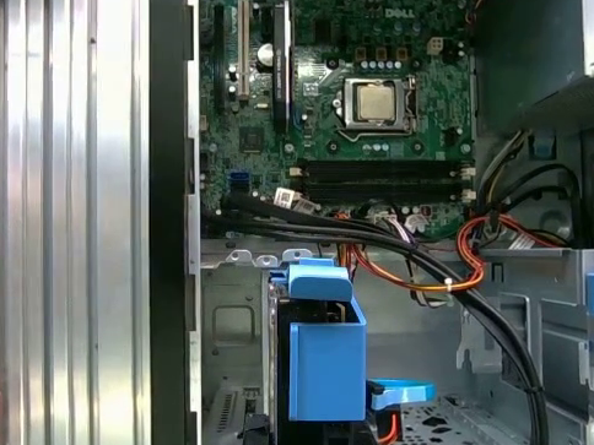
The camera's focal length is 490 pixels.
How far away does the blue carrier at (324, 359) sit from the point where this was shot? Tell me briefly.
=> Close to 4.9 in.
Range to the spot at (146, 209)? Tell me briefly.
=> The depth is 16.8 in.
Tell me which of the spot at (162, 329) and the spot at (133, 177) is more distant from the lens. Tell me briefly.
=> The spot at (133, 177) is the more distant one.
